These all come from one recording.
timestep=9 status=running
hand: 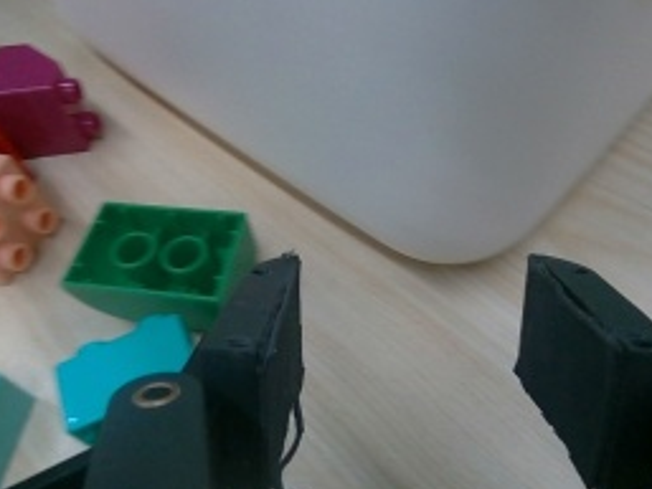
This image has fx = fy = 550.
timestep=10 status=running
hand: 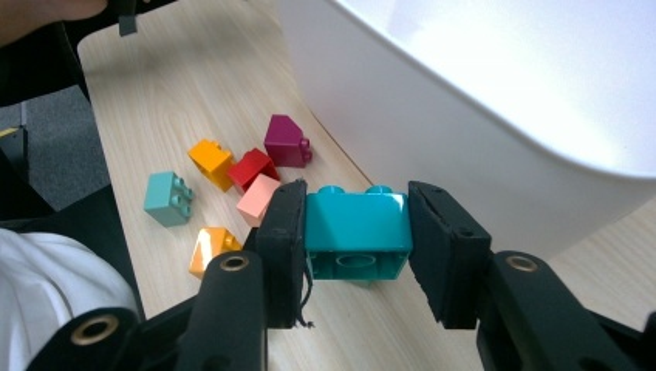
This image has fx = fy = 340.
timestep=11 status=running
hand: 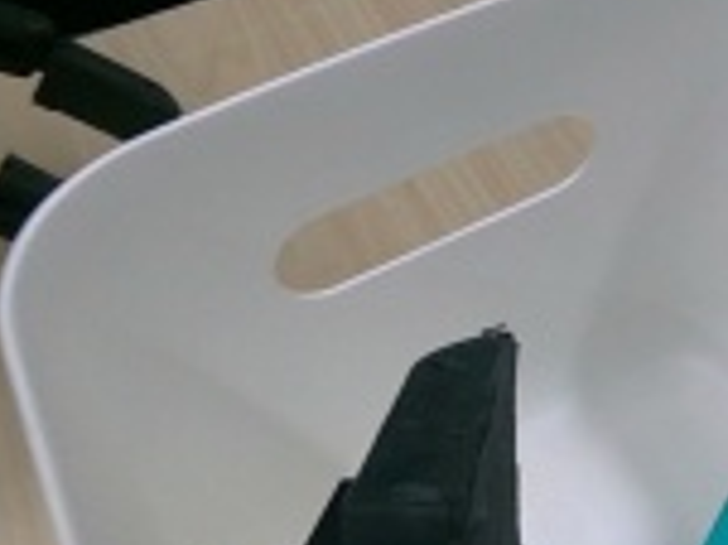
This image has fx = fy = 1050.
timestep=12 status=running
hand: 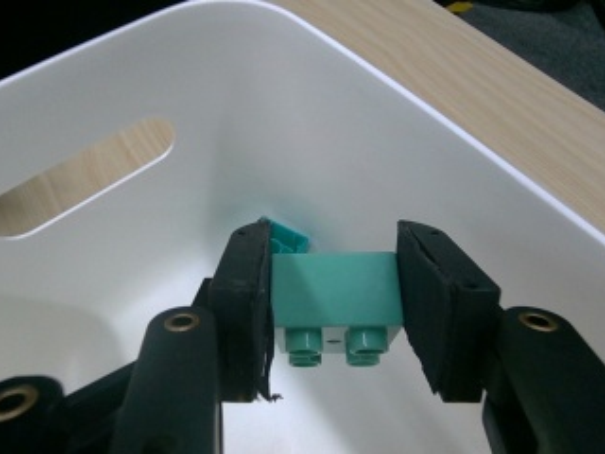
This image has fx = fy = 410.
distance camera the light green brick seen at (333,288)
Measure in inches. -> Approx. 3.8 inches.
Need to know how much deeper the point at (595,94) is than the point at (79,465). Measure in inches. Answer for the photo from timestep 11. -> Approx. 2.6 inches.
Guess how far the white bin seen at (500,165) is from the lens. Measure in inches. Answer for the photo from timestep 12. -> Approx. 4.2 inches.
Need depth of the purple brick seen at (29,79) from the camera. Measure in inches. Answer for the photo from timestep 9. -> Approx. 8.3 inches.
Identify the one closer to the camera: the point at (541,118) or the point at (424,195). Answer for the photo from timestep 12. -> The point at (424,195).
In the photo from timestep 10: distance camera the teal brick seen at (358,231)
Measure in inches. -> Approx. 3.8 inches.
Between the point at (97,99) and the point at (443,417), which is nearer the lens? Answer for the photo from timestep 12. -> The point at (97,99).
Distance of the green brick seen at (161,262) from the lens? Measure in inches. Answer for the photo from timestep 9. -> Approx. 6.7 inches.
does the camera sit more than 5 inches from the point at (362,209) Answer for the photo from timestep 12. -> Yes.
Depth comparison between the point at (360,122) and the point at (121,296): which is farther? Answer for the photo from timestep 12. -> The point at (121,296).
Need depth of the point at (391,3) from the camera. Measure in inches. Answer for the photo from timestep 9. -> Approx. 4.3 inches.
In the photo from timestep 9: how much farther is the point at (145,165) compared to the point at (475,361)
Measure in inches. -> Approx. 2.6 inches.
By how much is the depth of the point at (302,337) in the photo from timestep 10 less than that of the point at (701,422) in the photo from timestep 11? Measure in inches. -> 3.5 inches.
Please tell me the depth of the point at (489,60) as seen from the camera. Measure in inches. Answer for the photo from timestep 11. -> Approx. 9.0 inches.
